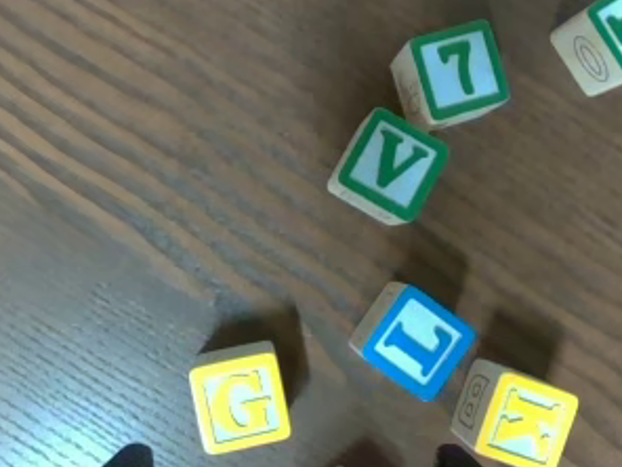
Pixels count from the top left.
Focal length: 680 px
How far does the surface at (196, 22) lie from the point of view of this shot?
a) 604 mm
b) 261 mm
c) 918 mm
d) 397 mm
b

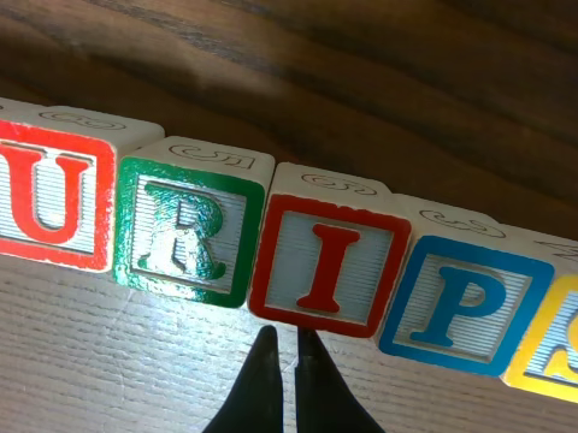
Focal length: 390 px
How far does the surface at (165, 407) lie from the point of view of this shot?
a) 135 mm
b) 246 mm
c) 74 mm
a

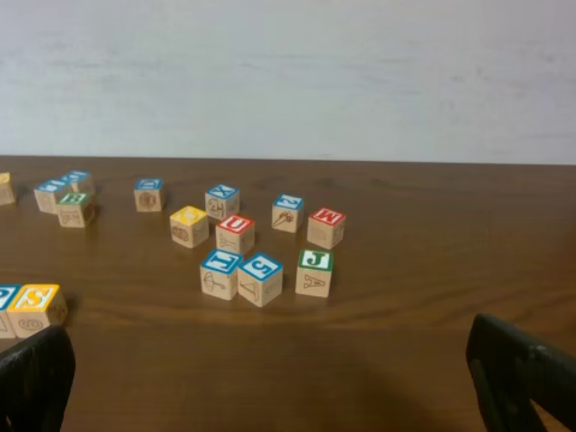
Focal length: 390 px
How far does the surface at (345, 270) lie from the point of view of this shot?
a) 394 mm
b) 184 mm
a

